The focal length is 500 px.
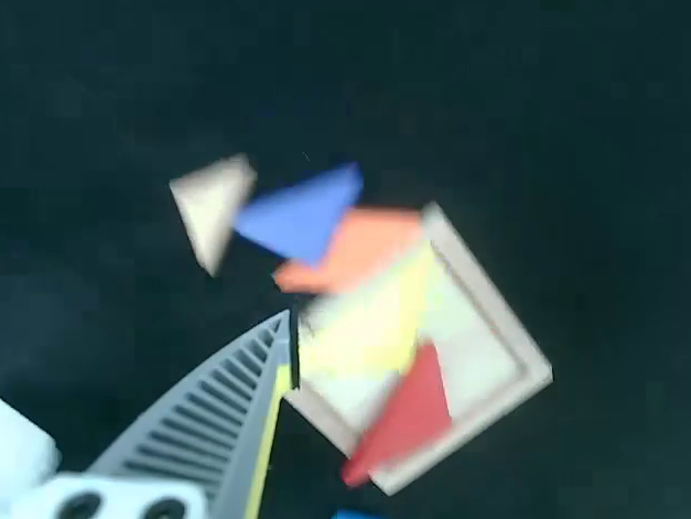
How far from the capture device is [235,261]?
240 millimetres

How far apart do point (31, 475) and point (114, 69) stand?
21.8 cm

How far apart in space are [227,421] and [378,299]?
17.2cm

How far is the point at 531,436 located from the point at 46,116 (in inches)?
12.20

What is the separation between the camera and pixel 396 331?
26.7 cm

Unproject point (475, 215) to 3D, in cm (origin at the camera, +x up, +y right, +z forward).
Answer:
(2.2, 6.4, 24.9)

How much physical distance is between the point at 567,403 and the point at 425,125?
0.192 metres

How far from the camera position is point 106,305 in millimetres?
240

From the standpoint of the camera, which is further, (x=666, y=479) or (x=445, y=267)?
(x=666, y=479)

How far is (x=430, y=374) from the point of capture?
0.913ft

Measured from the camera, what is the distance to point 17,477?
0.268 metres

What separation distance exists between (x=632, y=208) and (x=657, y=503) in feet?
0.748

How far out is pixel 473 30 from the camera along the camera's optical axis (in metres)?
0.215

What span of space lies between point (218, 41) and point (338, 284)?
0.403ft

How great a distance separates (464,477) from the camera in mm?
318

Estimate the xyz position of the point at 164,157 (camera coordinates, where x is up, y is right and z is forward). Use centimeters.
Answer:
(4.5, -7.9, 21.7)

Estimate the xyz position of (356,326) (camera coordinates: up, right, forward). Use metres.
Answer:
(-0.035, 0.006, 0.263)

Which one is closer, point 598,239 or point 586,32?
point 586,32

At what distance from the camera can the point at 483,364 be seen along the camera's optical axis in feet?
0.931

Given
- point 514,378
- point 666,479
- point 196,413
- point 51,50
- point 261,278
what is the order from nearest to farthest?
point 196,413
point 51,50
point 261,278
point 514,378
point 666,479

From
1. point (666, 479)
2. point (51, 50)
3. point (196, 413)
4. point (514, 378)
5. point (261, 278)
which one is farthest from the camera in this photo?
point (666, 479)

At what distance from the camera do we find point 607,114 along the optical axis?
0.781 ft

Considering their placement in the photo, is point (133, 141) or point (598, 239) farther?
point (598, 239)
